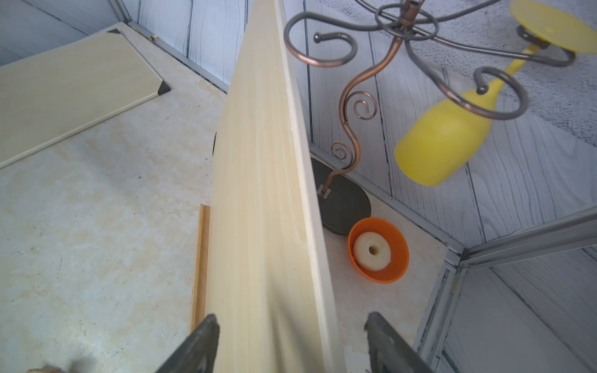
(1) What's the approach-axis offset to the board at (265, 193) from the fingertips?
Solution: 73 millimetres
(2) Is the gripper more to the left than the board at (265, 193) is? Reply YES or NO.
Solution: NO
